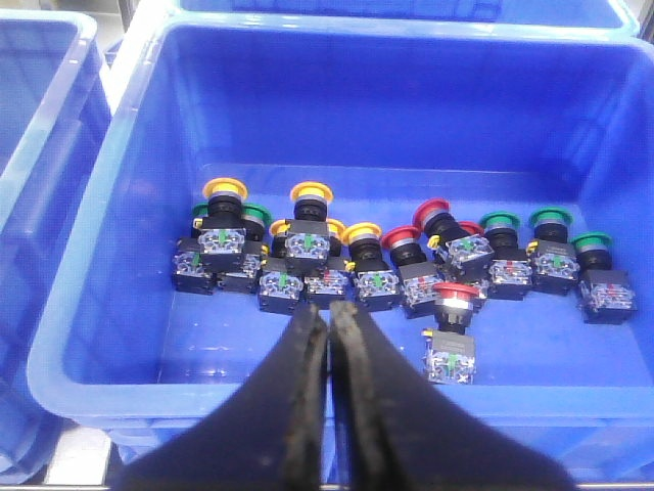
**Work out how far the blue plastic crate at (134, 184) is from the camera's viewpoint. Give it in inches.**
13.2 in

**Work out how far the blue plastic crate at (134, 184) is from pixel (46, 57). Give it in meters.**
0.188 m

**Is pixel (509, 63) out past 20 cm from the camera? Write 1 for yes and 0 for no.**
1

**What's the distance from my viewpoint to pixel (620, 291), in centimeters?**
42.9 cm

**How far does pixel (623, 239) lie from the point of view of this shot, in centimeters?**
45.3 cm

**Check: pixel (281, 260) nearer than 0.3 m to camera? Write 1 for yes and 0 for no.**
0

